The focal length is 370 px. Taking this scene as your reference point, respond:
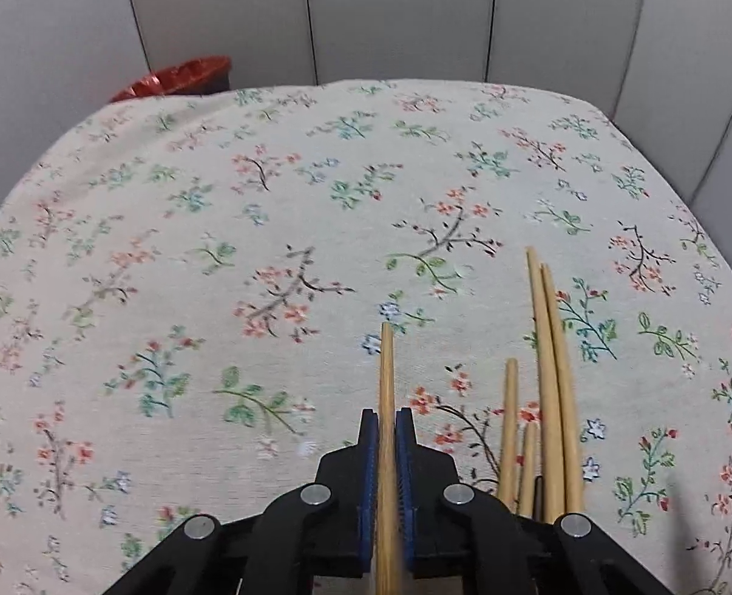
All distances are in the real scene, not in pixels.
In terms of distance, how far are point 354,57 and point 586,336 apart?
81.0 centimetres

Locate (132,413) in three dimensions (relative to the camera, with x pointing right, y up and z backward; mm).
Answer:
(-107, -50, -140)

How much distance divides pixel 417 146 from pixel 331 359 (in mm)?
168

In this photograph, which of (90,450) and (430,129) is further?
(430,129)

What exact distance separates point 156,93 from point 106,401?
73.8cm

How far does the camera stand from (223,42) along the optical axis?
65.1 cm

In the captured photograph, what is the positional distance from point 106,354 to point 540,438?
8.16 inches

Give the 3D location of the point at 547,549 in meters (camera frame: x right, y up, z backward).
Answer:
(0.038, -0.052, -0.059)

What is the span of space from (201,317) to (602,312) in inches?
7.68

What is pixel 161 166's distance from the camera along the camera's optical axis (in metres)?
0.261

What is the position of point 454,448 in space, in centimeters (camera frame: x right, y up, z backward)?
(3.2, -5.5, -12.6)

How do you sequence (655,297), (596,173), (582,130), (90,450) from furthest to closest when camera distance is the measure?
(582,130), (596,173), (655,297), (90,450)

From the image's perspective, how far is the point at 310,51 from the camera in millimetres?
701

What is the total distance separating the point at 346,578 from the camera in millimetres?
100

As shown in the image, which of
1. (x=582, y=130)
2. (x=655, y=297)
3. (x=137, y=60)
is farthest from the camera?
(x=137, y=60)

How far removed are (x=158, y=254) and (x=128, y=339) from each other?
58 mm

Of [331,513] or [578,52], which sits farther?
[578,52]

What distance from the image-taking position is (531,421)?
12.8cm

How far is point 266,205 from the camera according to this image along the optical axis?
8.45 inches

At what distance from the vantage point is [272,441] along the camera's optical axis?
0.132m

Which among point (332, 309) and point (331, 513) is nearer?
point (331, 513)

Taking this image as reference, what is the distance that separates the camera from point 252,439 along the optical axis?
133 mm

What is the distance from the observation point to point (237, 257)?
0.190 m
